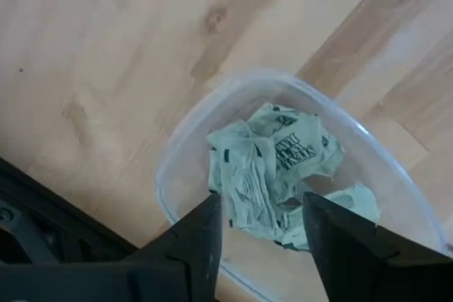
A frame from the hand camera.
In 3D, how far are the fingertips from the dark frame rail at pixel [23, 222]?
0.153m.
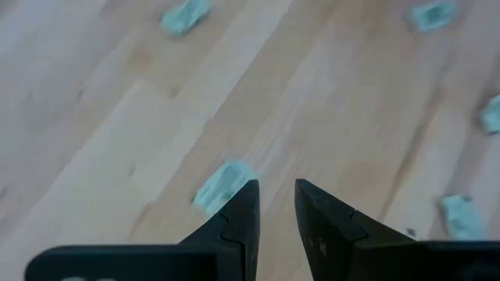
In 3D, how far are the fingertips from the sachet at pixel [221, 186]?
0.131m.
